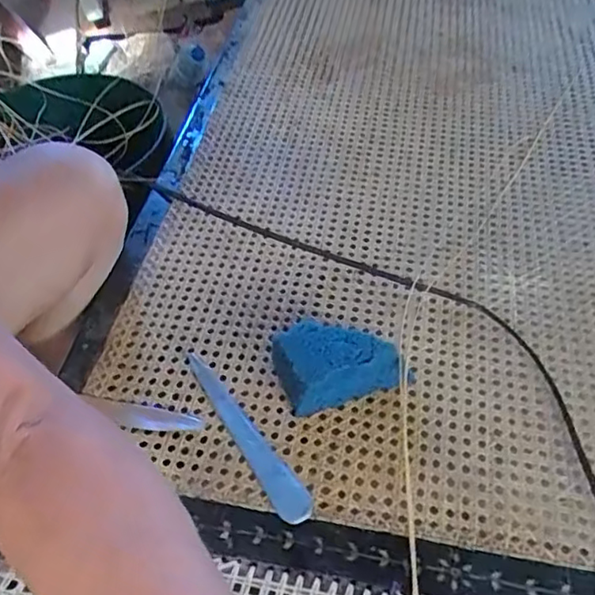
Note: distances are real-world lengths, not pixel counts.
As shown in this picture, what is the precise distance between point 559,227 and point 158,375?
0.47 meters

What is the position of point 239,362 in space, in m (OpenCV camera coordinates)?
(-0.056, 0.063, 0.580)

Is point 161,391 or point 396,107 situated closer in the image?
point 161,391

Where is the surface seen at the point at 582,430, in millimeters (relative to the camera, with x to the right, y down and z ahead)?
(252, 118, 530)

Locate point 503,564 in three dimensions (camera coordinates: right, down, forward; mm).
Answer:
(159, 206, 463)

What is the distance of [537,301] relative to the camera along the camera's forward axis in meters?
0.62

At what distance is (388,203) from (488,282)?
0.17 meters

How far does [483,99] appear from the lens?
94.0cm

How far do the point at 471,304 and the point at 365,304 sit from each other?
0.351 feet

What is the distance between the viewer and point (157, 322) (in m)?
0.61

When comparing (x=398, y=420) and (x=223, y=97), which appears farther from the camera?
(x=223, y=97)

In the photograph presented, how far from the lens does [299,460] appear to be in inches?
20.35

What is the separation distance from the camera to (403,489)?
19.59 inches

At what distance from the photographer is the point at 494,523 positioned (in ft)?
1.57

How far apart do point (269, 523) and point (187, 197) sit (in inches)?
16.08

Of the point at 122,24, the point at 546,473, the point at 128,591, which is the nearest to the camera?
the point at 128,591

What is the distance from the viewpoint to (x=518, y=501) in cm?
49.0

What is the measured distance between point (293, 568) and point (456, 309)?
296 millimetres

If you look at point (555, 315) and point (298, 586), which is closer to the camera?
point (298, 586)

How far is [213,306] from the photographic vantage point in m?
0.63

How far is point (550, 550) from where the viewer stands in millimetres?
467

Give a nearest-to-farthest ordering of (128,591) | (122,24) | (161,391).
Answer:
(128,591) < (161,391) < (122,24)

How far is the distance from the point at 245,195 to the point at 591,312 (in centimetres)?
41.0
